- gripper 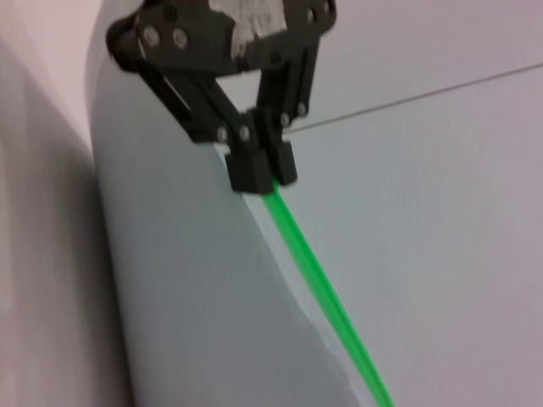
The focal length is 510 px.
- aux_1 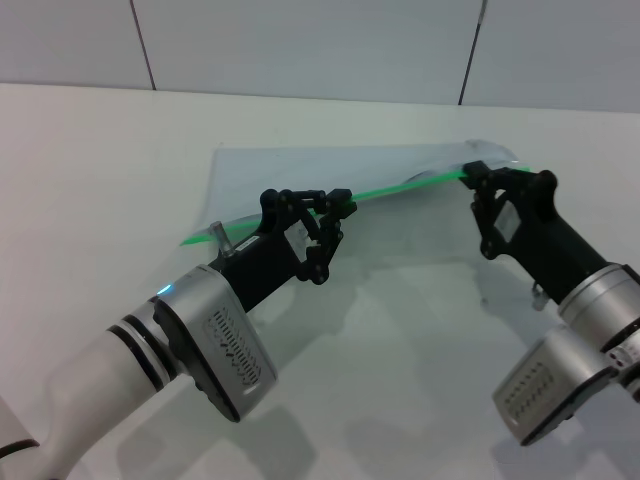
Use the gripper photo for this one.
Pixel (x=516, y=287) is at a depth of 0.409 metres.
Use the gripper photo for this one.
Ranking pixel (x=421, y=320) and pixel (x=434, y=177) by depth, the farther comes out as pixel (x=434, y=177).
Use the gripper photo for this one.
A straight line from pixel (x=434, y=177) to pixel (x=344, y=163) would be 0.083 metres long.
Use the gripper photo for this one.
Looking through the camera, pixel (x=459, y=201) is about 0.455 metres away.
